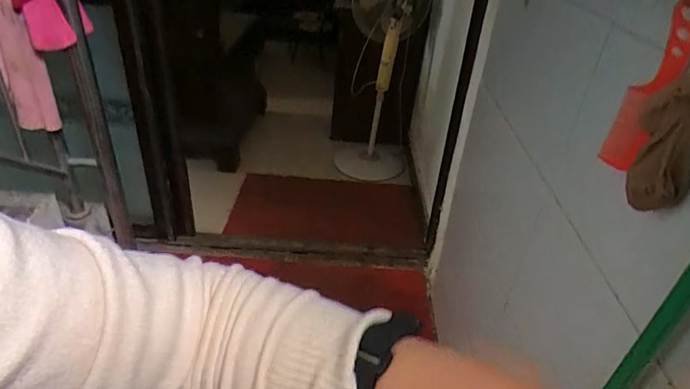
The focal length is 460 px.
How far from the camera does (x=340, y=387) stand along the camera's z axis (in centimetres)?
23.3

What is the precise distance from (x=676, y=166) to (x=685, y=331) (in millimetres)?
176

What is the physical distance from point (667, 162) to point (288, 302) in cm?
45.9

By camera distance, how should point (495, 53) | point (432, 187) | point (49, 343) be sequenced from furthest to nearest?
point (432, 187) → point (495, 53) → point (49, 343)

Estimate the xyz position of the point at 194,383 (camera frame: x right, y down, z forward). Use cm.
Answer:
(-8.5, 10.7, 26.4)

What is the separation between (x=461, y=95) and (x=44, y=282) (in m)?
1.686

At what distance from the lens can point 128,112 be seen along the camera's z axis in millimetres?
1807

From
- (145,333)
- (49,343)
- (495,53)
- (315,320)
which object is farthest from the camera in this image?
(495,53)

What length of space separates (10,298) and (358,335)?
0.157m

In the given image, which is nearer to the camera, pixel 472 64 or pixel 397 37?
pixel 472 64

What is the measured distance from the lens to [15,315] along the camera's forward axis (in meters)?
0.193

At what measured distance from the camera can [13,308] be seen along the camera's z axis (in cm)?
19.3

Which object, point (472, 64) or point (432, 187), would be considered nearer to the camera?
point (472, 64)

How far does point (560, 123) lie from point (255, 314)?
1.227m

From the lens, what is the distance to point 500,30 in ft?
4.124

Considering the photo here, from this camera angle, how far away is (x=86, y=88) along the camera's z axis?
5.002ft

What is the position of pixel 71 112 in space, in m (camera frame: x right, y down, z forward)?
(-0.927, -0.276, 1.588)

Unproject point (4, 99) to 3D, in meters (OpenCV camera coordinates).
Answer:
(-0.978, -0.272, 1.351)

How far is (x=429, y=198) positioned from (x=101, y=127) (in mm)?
1534

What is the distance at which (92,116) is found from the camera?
5.191 feet

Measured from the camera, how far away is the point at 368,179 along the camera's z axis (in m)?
2.672

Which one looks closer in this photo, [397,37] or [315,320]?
[315,320]

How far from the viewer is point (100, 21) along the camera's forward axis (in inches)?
59.80
